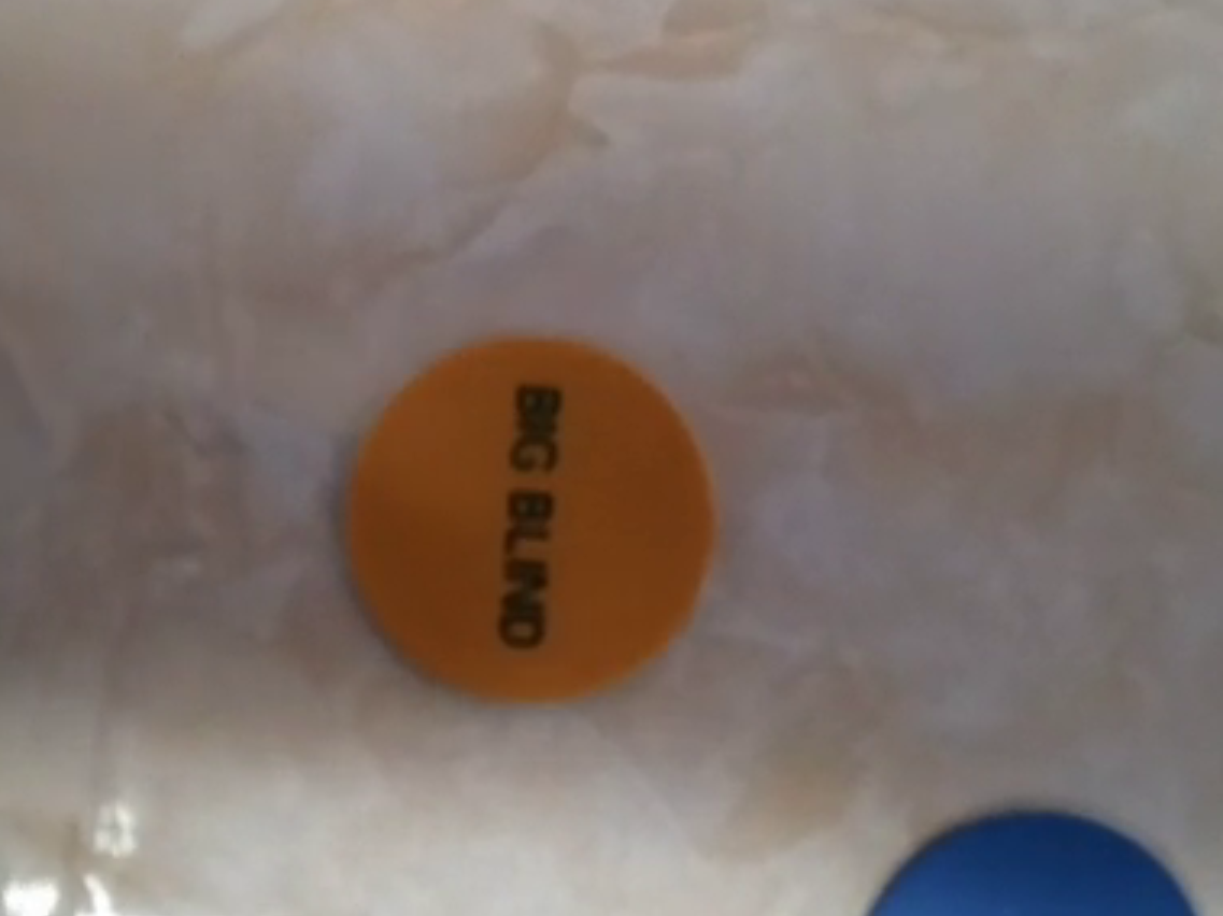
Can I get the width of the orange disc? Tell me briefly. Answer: To grasp the orange disc, the gripper must open about 48 mm.
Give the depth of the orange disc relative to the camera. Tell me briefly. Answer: The orange disc sits 216 mm from the camera.
